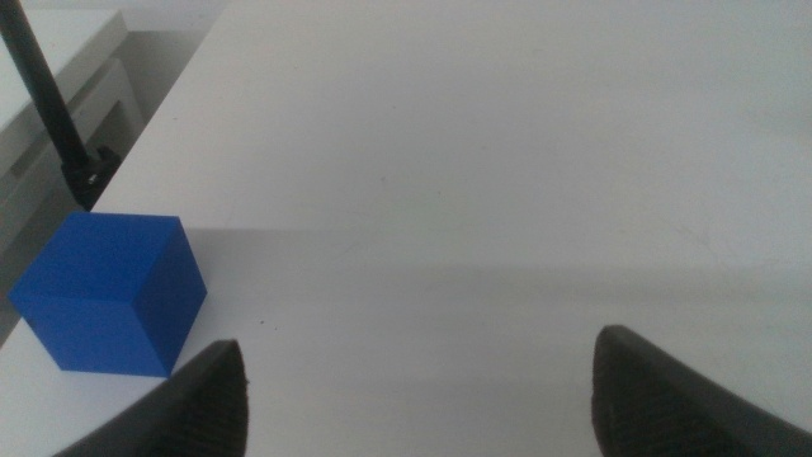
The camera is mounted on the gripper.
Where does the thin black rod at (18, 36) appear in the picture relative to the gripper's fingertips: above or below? above
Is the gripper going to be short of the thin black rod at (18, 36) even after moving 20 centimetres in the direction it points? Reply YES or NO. YES
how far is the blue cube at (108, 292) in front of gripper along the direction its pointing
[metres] 0.090 metres
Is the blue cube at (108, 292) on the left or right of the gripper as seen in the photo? left
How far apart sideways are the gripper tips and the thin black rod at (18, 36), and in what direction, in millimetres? left: 249 millimetres
